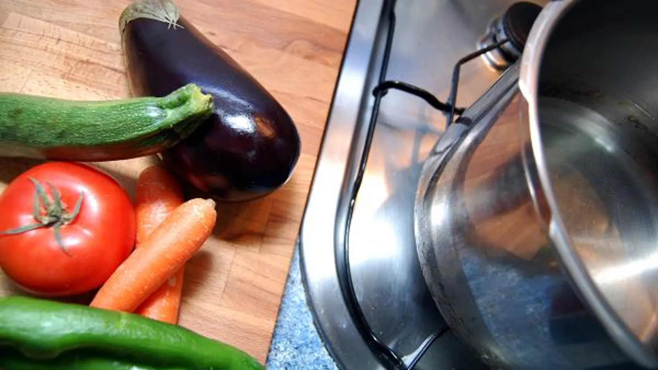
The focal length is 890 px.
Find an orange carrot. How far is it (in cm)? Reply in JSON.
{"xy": [149, 219], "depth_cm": 67.0}
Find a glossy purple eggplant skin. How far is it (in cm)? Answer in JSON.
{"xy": [235, 122], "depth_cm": 65.3}
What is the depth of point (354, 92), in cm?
75.4
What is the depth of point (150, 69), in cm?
67.0
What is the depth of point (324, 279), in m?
0.71
